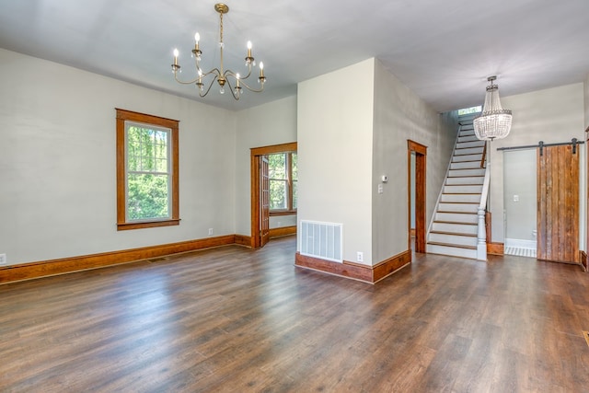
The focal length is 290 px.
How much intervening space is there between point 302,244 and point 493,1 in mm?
3687

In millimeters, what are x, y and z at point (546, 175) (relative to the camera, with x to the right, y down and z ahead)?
(4422, -372, 5062)

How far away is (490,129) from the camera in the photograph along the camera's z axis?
4273 millimetres

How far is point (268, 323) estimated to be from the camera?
8.84 feet

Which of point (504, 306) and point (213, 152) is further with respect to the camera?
point (213, 152)

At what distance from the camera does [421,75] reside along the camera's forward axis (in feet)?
14.2

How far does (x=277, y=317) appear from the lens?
9.23ft

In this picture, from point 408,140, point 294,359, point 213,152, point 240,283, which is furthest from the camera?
point 213,152

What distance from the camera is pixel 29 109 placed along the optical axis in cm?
393

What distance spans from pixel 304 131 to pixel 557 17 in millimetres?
3127

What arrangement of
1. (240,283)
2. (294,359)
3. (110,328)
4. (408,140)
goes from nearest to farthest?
1. (294,359)
2. (110,328)
3. (240,283)
4. (408,140)

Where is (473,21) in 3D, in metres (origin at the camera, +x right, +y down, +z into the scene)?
(1.82, -1.78, 2.94)

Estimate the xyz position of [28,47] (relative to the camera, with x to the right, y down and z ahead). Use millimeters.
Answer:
(-3371, -1887, 3646)

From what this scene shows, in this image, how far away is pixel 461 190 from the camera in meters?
6.50

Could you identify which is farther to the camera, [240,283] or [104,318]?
[240,283]

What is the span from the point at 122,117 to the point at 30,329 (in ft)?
11.2

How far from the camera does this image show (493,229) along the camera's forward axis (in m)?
5.60

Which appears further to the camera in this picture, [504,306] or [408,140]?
[408,140]

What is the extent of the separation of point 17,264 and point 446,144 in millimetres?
8445

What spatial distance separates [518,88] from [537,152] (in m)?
1.18

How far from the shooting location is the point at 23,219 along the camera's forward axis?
3895 millimetres

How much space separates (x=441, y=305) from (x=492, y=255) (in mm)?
3190

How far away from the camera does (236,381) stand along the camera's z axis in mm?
1878
